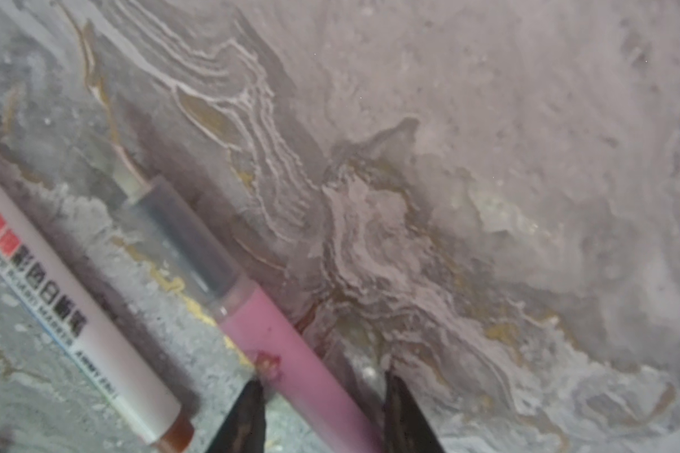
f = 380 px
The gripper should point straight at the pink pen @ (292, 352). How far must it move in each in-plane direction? Left: 0.2 inches / up: 0.7 inches
